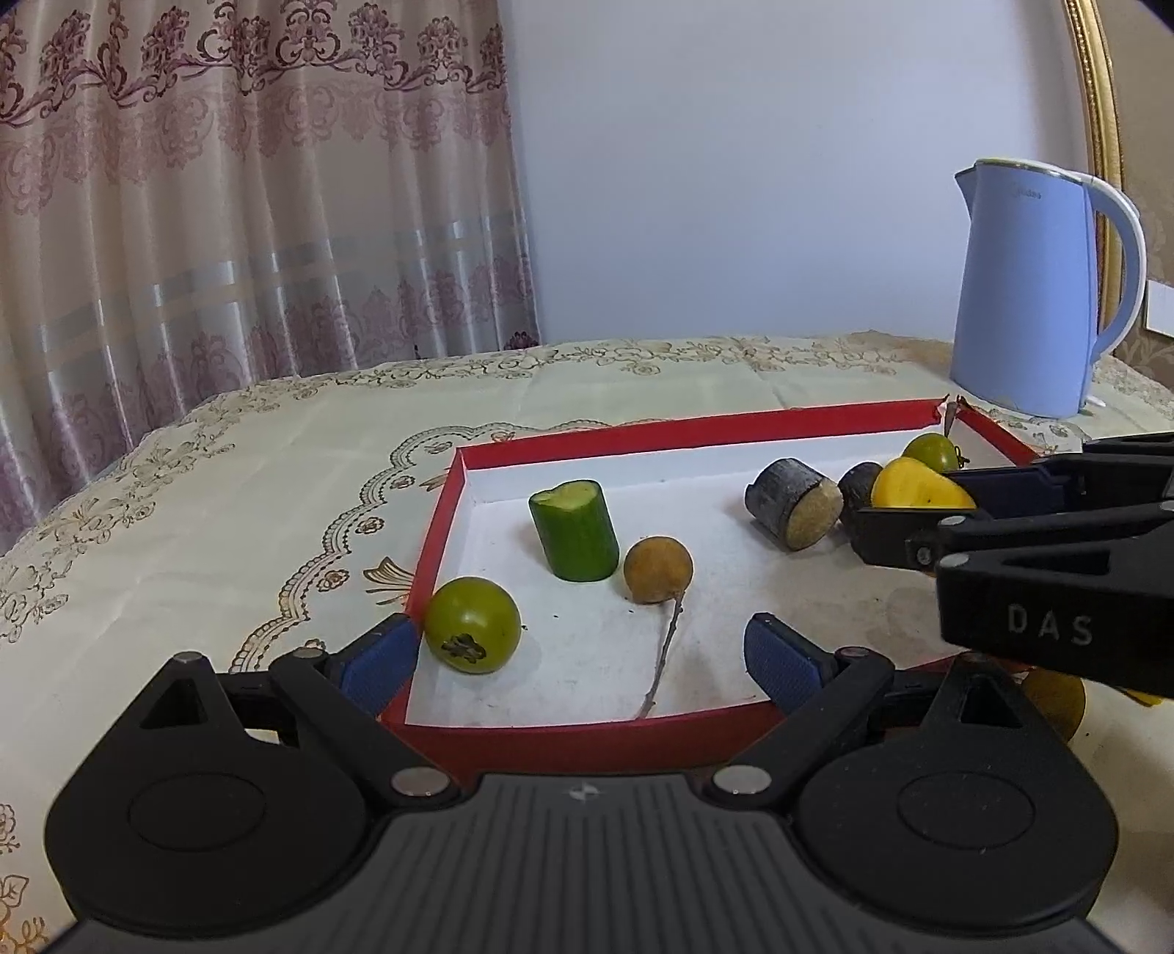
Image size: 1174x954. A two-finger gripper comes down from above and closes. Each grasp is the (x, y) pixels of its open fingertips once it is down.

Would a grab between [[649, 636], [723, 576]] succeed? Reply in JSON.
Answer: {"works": false, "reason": "slips"}

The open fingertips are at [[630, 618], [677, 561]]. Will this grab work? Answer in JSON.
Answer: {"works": true}

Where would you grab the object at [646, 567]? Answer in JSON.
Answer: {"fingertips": [[612, 608], [706, 575]]}

